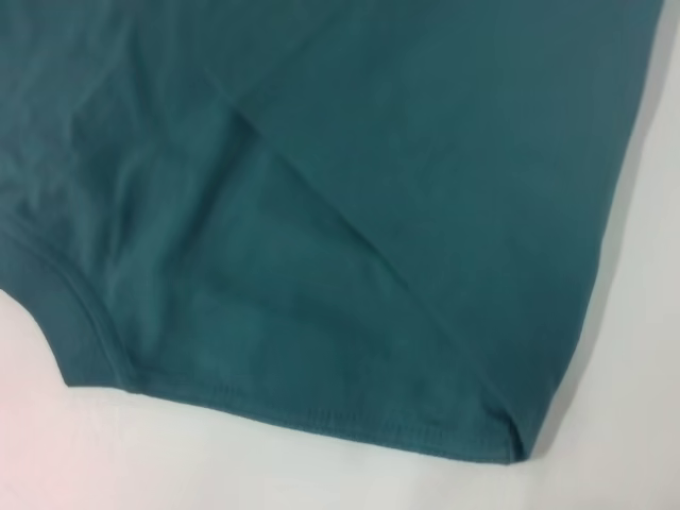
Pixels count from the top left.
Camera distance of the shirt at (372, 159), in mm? 256 millimeters or so.
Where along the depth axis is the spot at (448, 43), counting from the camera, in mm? Around 257 millimeters.
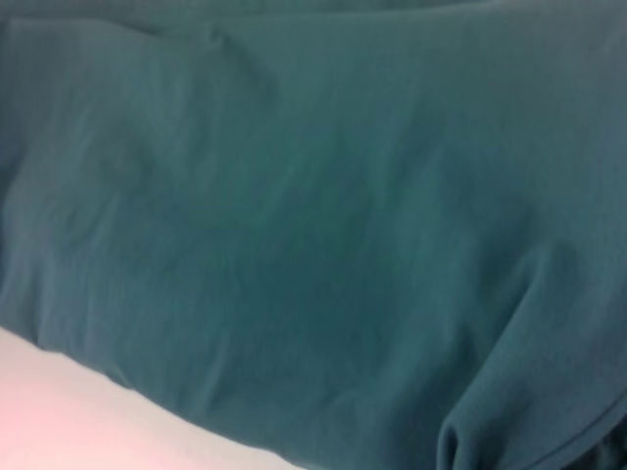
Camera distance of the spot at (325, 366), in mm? 236 millimeters or so.
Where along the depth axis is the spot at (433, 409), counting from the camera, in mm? Around 215 millimeters.
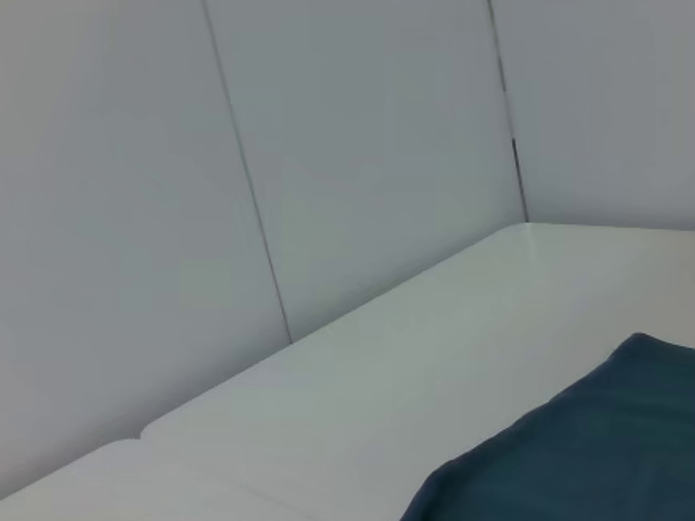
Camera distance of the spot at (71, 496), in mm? 842 millimeters or so.
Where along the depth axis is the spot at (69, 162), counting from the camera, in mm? Around 887 millimeters.
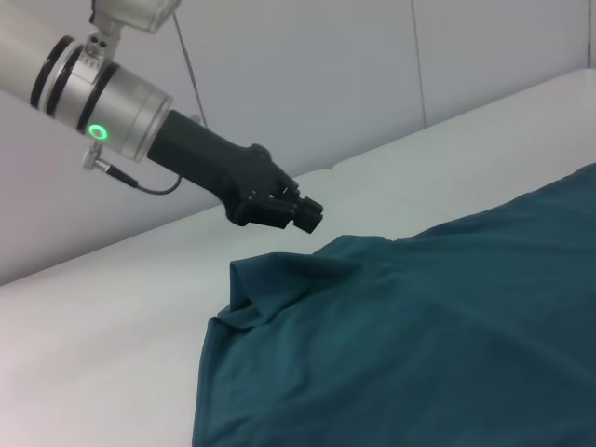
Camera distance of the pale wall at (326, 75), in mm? 913 millimeters or so.
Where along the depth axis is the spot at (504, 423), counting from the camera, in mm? Around 382 millimeters.
